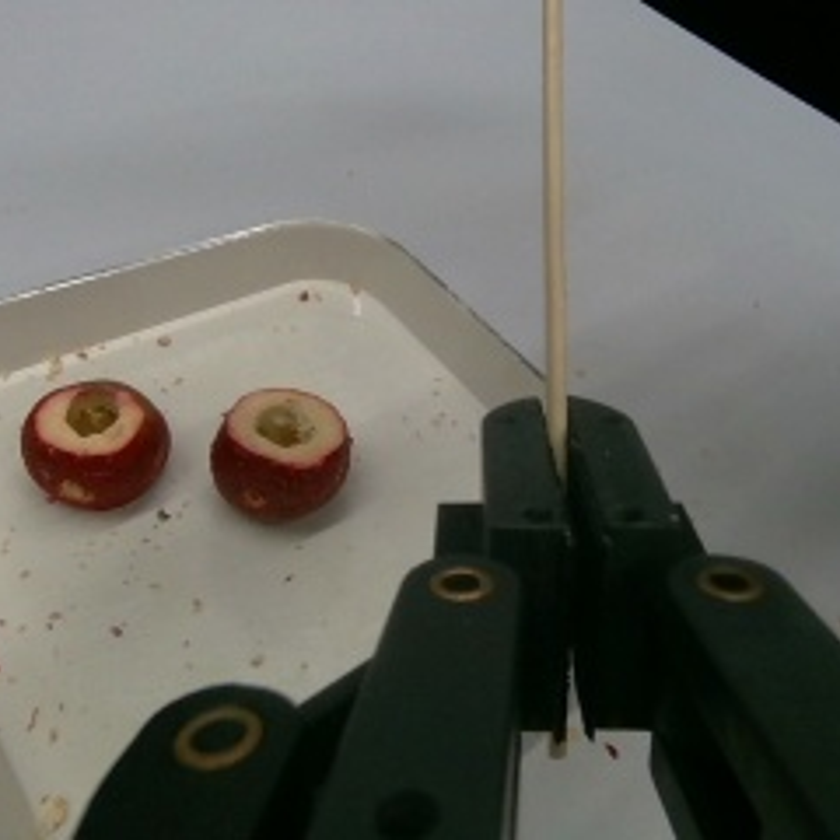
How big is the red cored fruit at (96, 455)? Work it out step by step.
Real size ≈ 2.8 cm
Opposite edges: (96, 383), (96, 509)
Size in pixels = 509 − 383 = 126 px
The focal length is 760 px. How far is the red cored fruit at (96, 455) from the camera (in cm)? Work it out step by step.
Distance = focal length × real size / size in pixels = 760 × 2.8 / 126 = 16.9 cm
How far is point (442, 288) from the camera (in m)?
0.22
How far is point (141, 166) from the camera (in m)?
0.26
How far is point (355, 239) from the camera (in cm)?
23.3
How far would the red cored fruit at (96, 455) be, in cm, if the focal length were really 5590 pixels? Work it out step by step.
Distance = focal length × real size / size in pixels = 5590 × 2.8 / 126 = 124.2 cm
